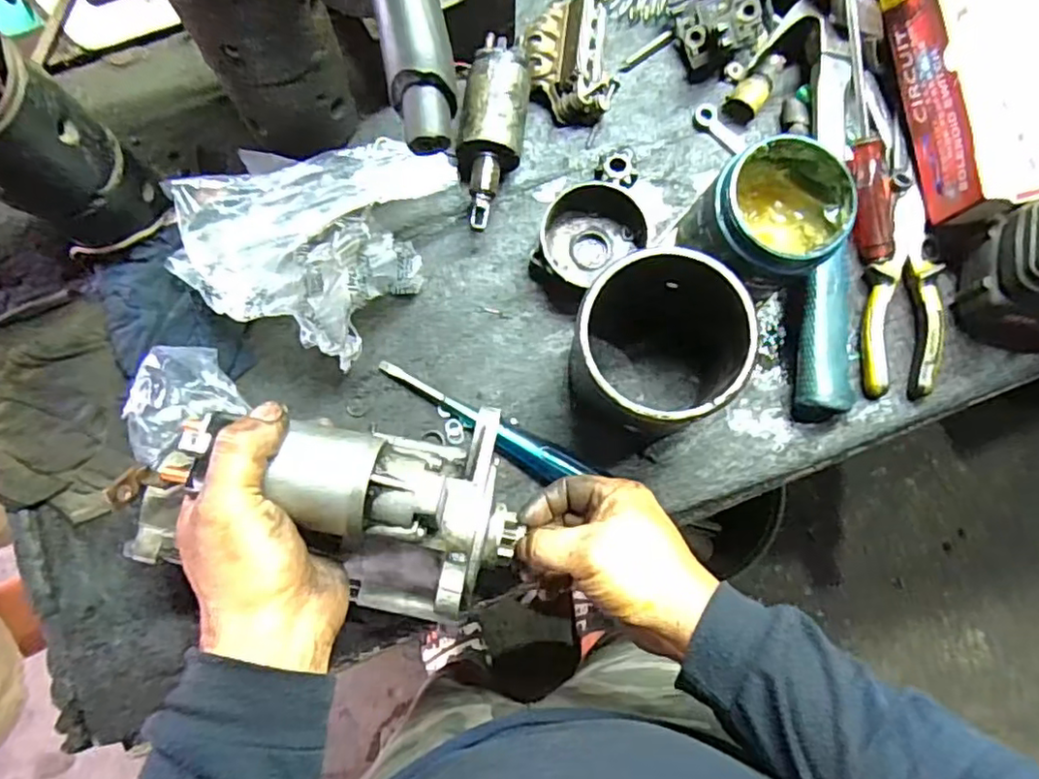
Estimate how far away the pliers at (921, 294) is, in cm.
48.4
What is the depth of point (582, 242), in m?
0.473
